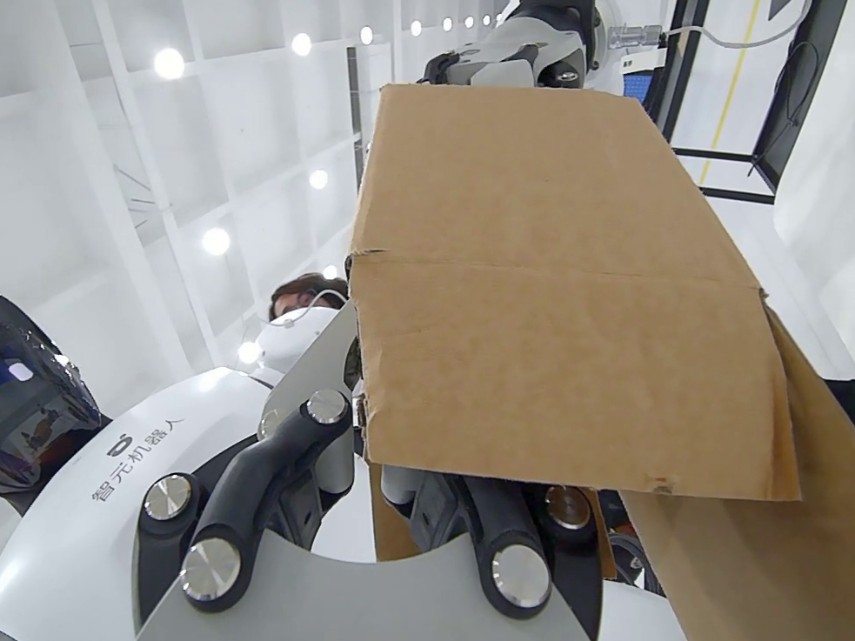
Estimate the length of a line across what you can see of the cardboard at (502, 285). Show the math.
Actual size ≈ 7.3 cm
Opposite edges: (351, 278), (761, 299)
Size in the image = √((761 − 351)² + (299 − 278)²) = 411 px
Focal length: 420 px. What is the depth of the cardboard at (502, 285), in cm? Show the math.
Distance = focal length × actual size ÷ size in the image = 420 × 7.3 ÷ 411 = 7.5 cm
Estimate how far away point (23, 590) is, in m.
0.261
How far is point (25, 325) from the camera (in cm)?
46.4
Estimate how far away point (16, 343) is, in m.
0.446
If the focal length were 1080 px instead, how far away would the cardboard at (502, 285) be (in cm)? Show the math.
Distance = focal length × actual size ÷ size in the image = 1080 × 7.3 ÷ 411 = 19.2 cm
